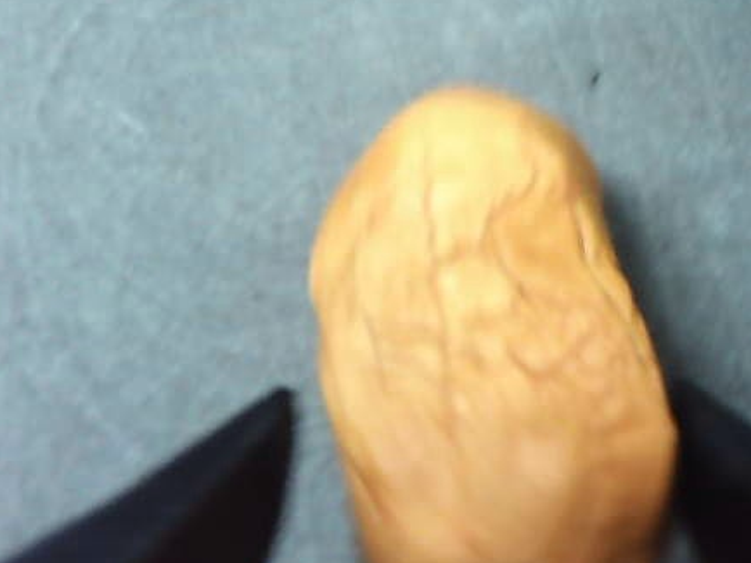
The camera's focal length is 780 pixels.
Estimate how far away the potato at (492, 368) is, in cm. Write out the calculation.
Physical span ≈ 4.3 cm
Endpoints: (329, 409), (645, 330)
Apparent span = sqrt((645 - 329)^2 + (409 - 330)^2) = 326 px
Depth = focal length * physical span / apparent span = 780 * 4.3 / 326 = 10.3 cm
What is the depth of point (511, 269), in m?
0.106
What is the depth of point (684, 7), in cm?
17.1
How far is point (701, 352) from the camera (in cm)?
15.0
